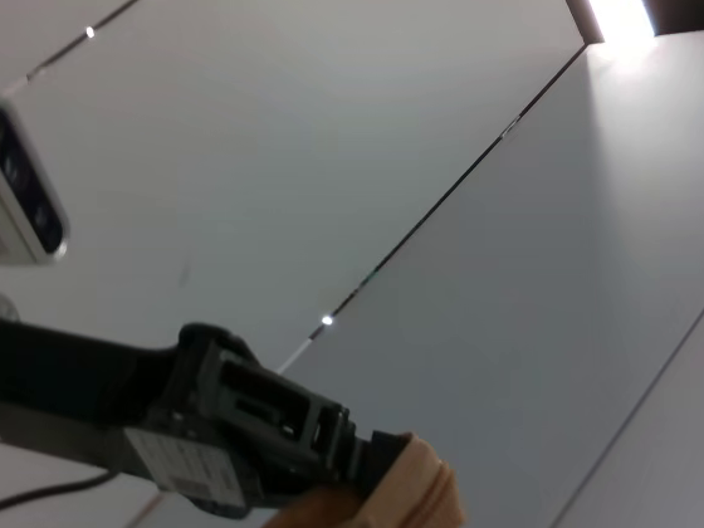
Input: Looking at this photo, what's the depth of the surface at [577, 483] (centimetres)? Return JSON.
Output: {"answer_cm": 54.3}
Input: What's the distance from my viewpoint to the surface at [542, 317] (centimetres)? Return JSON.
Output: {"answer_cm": 67.6}
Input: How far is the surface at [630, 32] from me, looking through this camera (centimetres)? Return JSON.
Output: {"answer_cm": 96.7}
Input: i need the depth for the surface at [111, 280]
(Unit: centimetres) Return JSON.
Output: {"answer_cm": 75.5}
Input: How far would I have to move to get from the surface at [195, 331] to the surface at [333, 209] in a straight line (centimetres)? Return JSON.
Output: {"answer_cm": 65.2}
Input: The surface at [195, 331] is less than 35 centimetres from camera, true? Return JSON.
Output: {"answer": true}
